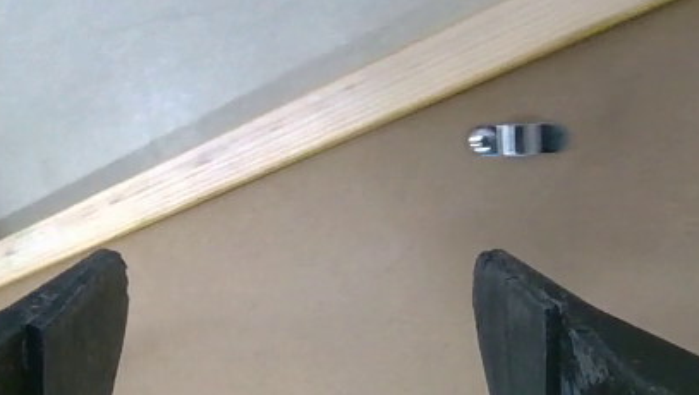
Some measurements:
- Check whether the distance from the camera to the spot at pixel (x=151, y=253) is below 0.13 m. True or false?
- false
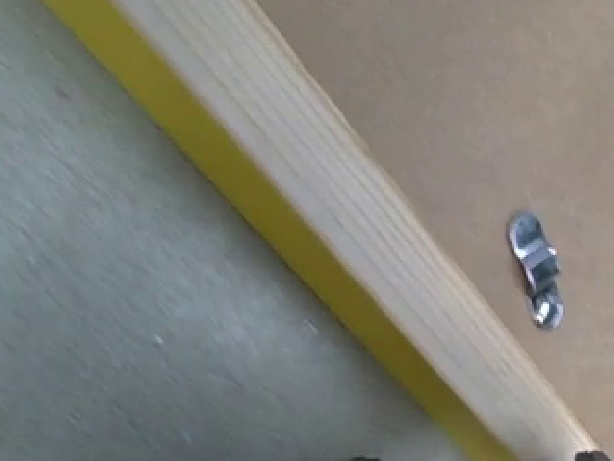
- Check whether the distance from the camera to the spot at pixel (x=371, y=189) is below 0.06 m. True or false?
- false
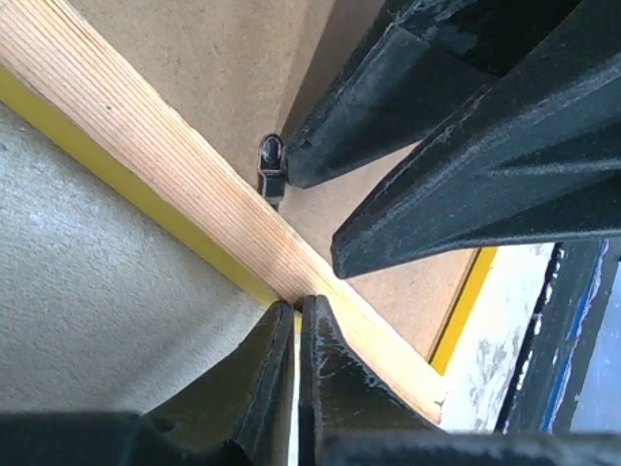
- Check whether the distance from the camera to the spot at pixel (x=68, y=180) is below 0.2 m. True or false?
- true
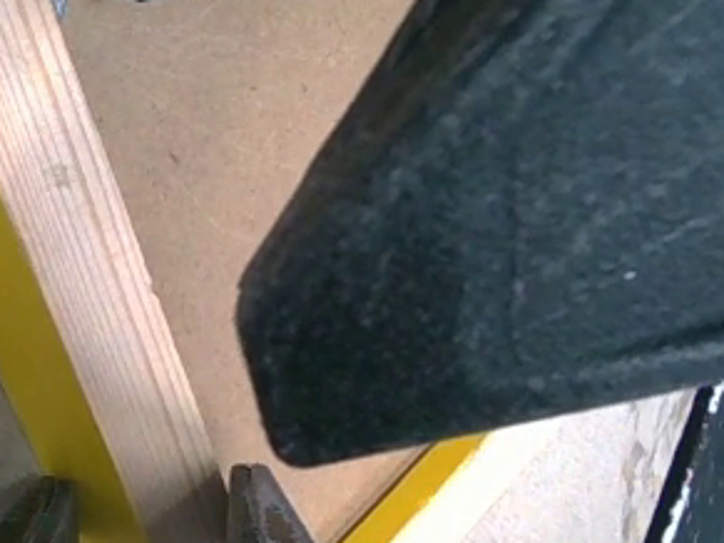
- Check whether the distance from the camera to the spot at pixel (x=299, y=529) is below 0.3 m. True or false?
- true
